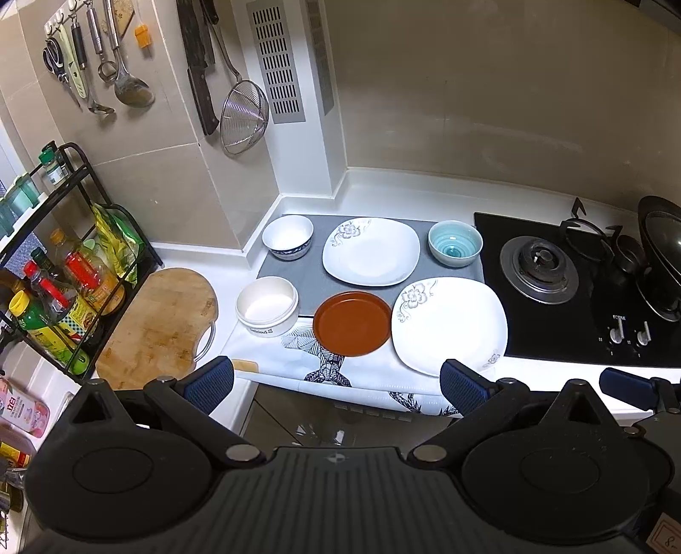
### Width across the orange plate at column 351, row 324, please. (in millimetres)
145 mm

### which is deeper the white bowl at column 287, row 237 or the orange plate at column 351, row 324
The white bowl

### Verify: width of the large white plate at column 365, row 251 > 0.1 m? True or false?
True

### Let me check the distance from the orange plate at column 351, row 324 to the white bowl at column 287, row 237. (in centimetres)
25.0 cm

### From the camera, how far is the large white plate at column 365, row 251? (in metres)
0.719 m

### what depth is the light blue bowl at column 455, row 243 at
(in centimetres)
69.4 cm

